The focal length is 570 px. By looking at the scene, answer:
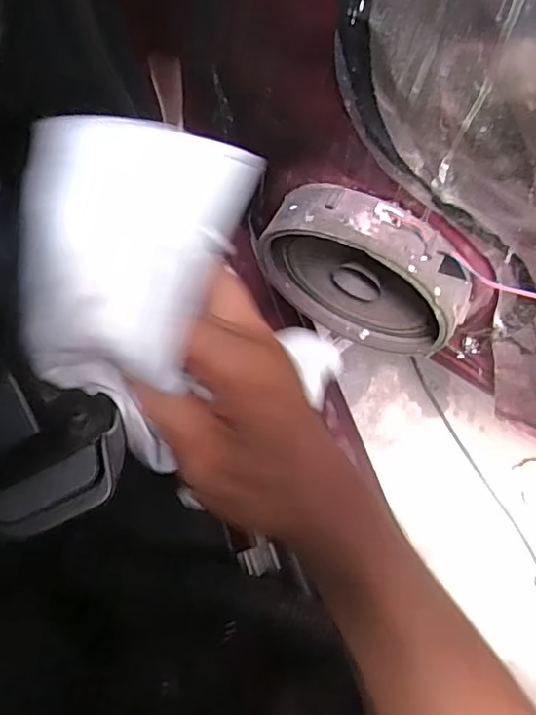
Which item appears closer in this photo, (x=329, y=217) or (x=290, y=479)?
(x=290, y=479)

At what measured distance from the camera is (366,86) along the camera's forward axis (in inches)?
11.81

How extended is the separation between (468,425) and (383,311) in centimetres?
53.0

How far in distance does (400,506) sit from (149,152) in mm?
850

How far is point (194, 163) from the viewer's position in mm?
194

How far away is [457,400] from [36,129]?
86.1cm

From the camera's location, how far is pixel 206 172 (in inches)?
7.69

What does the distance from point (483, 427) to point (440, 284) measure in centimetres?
60.9

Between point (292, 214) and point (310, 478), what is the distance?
0.773ft

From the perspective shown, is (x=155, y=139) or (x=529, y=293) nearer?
(x=155, y=139)

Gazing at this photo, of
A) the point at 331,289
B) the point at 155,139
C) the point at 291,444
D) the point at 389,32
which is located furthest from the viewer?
the point at 331,289

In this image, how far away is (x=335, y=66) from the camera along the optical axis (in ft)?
0.98

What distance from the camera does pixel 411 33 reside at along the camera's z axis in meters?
0.26

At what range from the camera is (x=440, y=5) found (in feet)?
0.79

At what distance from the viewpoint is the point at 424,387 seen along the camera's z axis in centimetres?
95.6

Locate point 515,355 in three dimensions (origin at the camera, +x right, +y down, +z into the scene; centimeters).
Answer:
(21.2, -0.2, 49.0)

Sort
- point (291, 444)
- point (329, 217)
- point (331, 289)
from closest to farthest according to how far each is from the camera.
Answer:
point (291, 444) → point (329, 217) → point (331, 289)

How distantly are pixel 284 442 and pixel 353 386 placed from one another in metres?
0.75

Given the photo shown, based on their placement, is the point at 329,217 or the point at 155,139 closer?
the point at 155,139

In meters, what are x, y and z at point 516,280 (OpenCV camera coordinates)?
(0.173, -0.054, 0.397)

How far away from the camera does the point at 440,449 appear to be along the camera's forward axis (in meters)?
0.94

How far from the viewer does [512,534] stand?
2.923 ft

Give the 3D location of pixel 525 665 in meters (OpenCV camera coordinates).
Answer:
(0.393, 0.470, 0.869)
